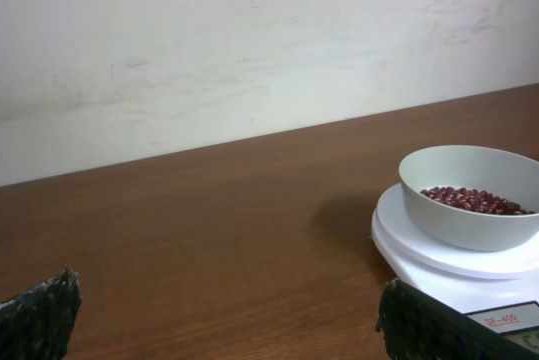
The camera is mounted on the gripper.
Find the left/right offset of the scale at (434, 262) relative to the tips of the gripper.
Best guess: 167mm to the right.
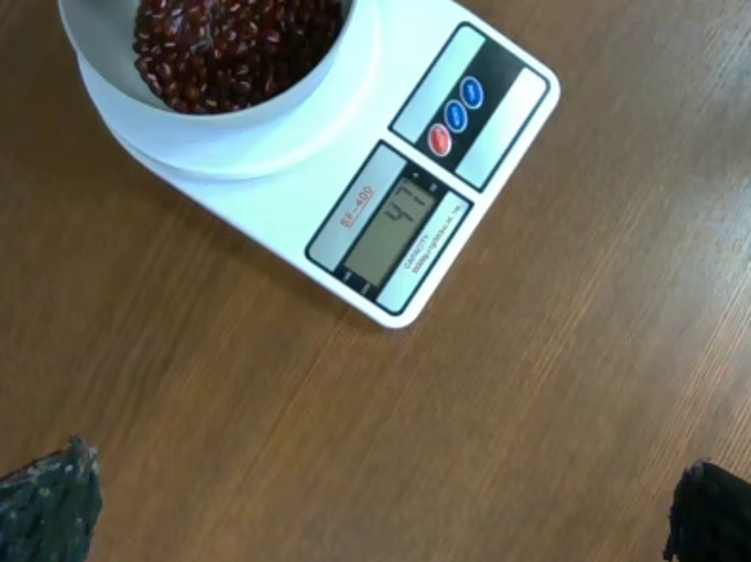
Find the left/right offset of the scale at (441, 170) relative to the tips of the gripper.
Best guess: 22mm to the right.
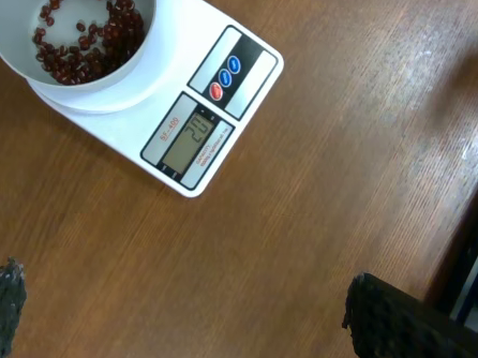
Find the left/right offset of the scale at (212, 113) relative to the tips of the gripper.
Best guess: 19mm to the right.
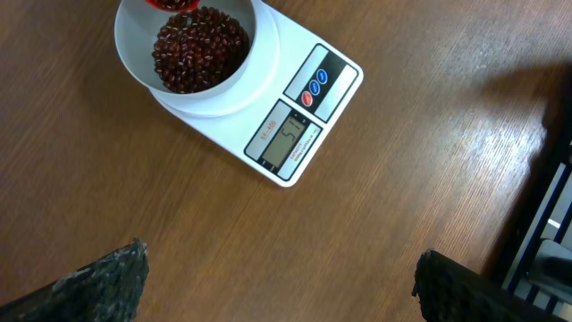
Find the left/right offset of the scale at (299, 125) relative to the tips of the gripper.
Best guess: 14mm to the right.
